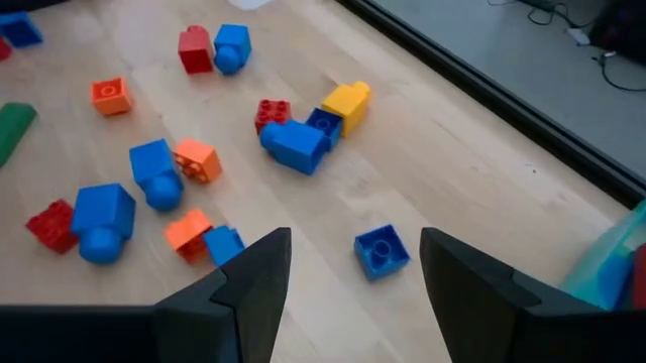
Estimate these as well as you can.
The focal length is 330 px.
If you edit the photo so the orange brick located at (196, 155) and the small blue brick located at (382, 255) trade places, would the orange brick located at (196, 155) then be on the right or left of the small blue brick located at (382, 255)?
Right.

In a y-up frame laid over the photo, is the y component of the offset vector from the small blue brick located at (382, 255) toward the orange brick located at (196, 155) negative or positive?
Positive.

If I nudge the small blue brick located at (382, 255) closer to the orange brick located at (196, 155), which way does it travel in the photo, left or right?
Left.

